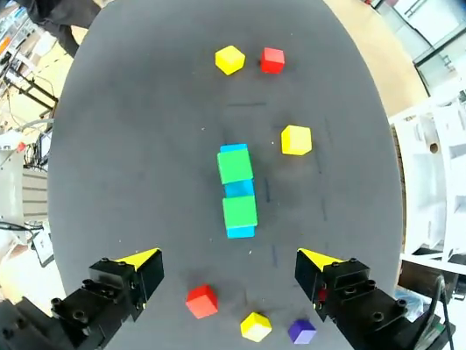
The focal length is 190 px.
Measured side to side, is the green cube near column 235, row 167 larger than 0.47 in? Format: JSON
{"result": true}
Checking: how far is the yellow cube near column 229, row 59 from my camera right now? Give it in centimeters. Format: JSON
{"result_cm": 22}
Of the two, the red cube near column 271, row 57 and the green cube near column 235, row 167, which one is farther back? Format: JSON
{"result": "red cube"}
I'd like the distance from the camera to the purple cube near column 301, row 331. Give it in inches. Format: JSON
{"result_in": 8}
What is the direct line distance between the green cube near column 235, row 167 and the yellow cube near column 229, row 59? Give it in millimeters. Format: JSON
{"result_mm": 166}
